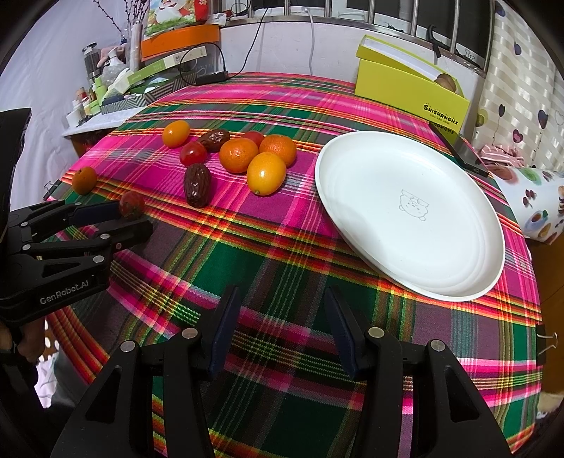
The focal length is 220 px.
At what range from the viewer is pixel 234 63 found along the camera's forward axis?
63.1cm

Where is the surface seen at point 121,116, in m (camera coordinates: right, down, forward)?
(-0.440, -0.333, 0.409)

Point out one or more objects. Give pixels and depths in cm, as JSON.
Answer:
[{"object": "white plate", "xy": [455, 278], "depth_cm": 12.4}]

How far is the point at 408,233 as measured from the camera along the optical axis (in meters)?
0.15

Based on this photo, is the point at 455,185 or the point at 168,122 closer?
the point at 455,185

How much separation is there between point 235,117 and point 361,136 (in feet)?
0.64

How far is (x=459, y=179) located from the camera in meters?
0.17

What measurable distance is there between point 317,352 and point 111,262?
0.17 m

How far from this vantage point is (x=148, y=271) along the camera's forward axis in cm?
13.5

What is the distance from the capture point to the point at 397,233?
5.94 inches

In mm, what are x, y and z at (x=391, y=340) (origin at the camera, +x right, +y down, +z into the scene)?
(42, 39, 68)

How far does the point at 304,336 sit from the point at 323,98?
16.32 inches

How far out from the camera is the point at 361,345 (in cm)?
6.9

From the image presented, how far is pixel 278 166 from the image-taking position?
6.50 inches

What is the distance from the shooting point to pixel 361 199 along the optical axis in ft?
0.56

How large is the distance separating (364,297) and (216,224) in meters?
0.12

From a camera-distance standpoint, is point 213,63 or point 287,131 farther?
point 213,63

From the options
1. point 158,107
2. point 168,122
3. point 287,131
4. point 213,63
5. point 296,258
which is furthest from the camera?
point 213,63
